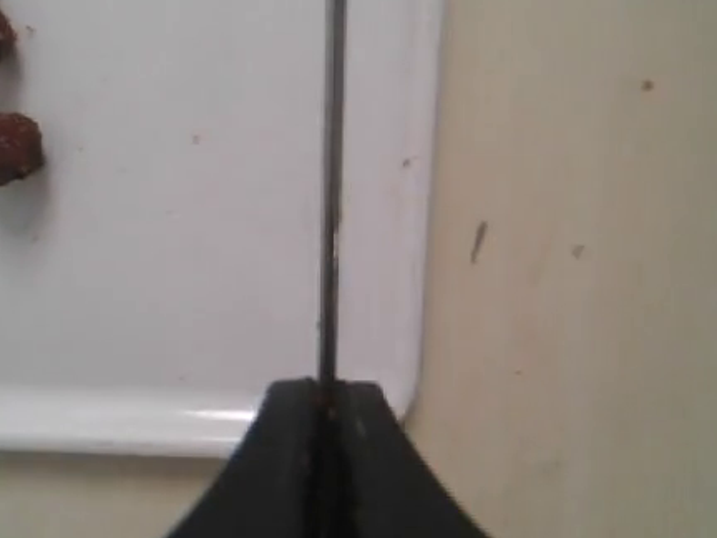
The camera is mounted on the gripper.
So how far away from us is the spot at pixel (x=553, y=477) in this picture? 28.4 centimetres
How far off is the spot at pixel (x=389, y=512) from whoever took this picture? 8.3 centimetres
Give me the direct distance from the spot at pixel (x=103, y=183) to the spot at pixel (x=566, y=278). 15.4 centimetres
